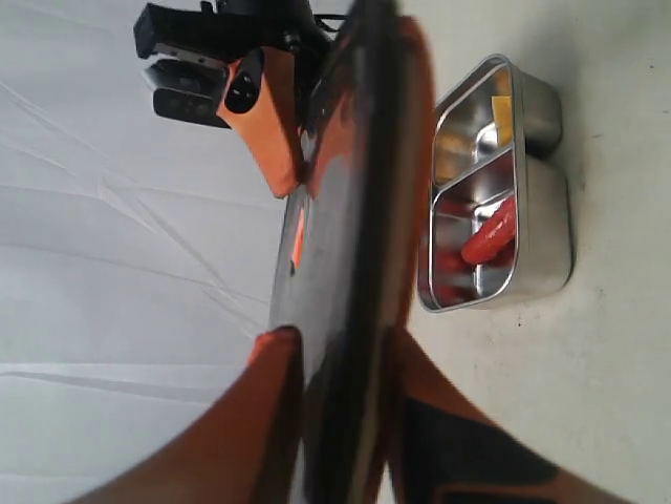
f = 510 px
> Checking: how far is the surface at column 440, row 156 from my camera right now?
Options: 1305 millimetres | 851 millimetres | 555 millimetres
555 millimetres
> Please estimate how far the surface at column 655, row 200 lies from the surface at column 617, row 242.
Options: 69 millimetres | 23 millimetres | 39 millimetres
39 millimetres
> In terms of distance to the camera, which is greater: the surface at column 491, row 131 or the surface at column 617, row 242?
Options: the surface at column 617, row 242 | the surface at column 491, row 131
the surface at column 491, row 131
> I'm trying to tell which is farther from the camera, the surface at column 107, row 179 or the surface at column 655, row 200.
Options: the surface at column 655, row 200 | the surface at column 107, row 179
the surface at column 107, row 179
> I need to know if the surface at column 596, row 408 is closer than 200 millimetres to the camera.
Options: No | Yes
No
